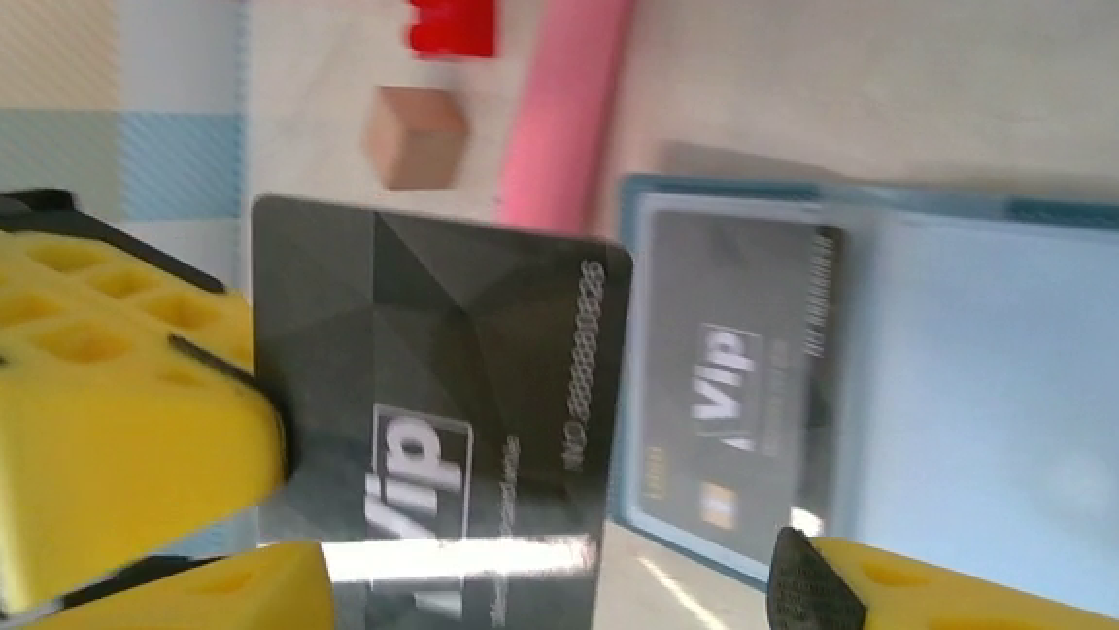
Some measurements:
Passing an item from the spot of the grey credit card at <731, 385> to the spot of the small wooden cube at <412, 135>, which image direction does it move: right or left? Return JSON. Answer: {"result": "left"}
In which direction, leftward or rightward from the camera, would a sideways sweep of the grey credit card at <731, 385> bring it into contact with the small wooden cube at <412, 135>? Return JSON. Answer: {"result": "leftward"}
If you set aside whichever of the grey credit card at <731, 385> and the small wooden cube at <412, 135> is farther from the camera, is the grey credit card at <731, 385> what remains? Return JSON. Answer: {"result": "yes"}
Suppose the picture is drawn on a screen starting at its top row. Which shows up first, the small wooden cube at <412, 135> or the black credit card at <438, 407>? Return JSON. Answer: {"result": "the small wooden cube"}
